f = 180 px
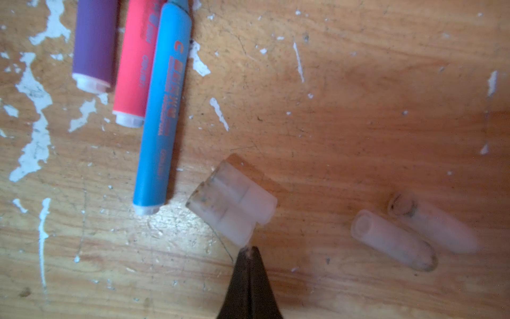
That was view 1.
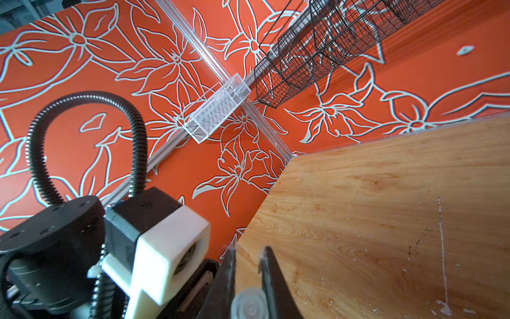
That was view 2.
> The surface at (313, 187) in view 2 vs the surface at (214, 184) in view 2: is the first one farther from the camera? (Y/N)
N
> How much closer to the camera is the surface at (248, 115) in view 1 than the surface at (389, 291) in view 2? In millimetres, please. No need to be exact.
180
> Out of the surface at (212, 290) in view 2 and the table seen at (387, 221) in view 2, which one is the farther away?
table seen at (387, 221) in view 2
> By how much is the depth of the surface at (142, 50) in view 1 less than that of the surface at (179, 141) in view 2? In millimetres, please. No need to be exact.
583
